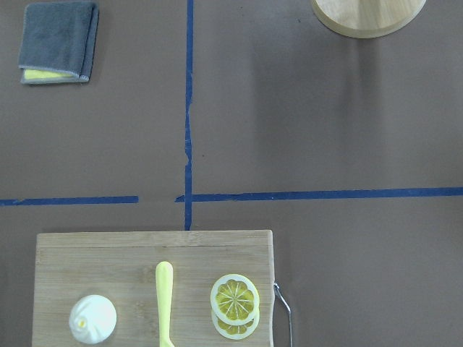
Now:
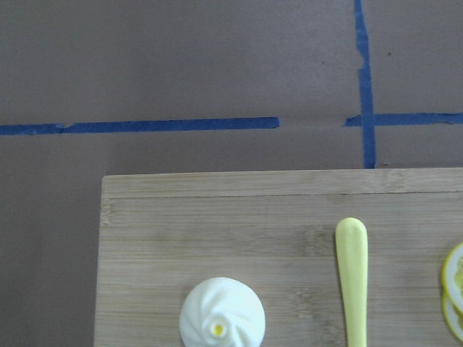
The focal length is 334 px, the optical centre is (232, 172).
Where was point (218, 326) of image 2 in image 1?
[82, 322]
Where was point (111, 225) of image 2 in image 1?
[40, 263]
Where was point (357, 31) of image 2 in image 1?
[185, 141]
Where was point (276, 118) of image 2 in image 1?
[137, 196]
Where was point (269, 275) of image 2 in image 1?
[122, 293]
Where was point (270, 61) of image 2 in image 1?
[135, 160]
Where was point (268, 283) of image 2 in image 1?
[121, 298]
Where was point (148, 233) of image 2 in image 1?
[60, 268]
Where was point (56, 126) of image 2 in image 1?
[15, 201]
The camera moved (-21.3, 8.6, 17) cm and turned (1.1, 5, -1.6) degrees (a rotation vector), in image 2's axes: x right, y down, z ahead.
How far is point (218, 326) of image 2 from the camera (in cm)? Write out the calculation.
Same point in image 1: (82, 322)
Lens distortion: small
With the camera's turn undone = (82, 322) rotated by (-1.1, -5, 1.6) degrees = (39, 332)
Disparity in x = 39 - 218 = -179 px
Pixels from centre = 39 - 232 = -193 px
Depth = (focal length × move right - pixels from centre × move ahead) / disparity = (334 × (-21.3) - (-193) × 17) / (-179) = (-7114.2 - (-3281)) / (-179) = -3833.2 / (-179) = 21.4 cm
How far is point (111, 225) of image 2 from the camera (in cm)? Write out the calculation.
Same point in image 1: (40, 263)
Lens distortion: small
With the camera's turn undone = (40, 263) rotated by (-1.1, -5, 1.6) degrees = (-5, 269)
Disparity in x = -5 - 111 = -116 px
Pixels from centre = -5 - 232 = -237 px
Depth = (focal length × move right - pixels from centre × move ahead) / disparity = (334 × (-21.3) - (-237) × 17) / (-116) = (-7114.2 - (-4029)) / (-116) = -3085.2 / (-116) = 26.6 cm
